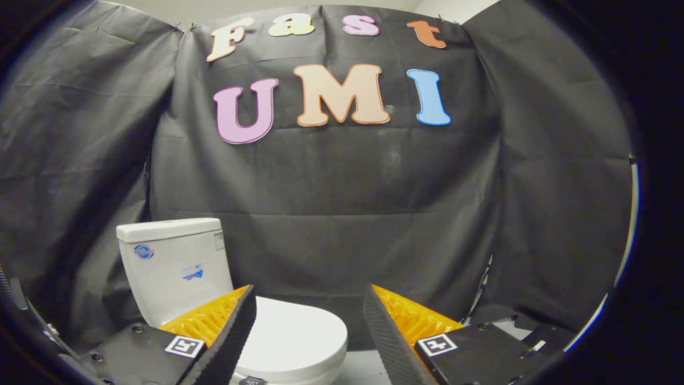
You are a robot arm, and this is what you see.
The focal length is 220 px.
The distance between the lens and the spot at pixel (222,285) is 25.0 in.
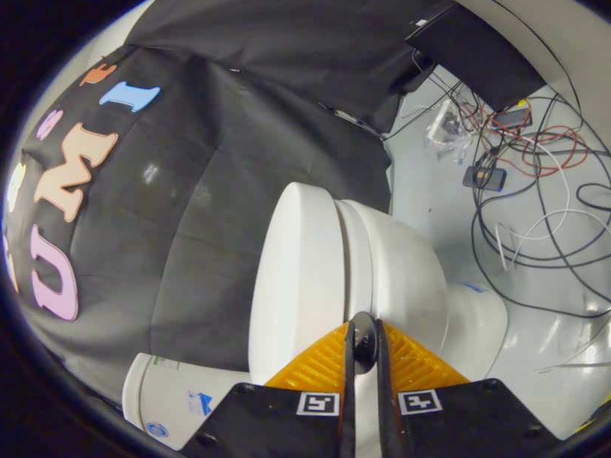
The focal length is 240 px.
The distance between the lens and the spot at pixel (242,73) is 32.0 in.
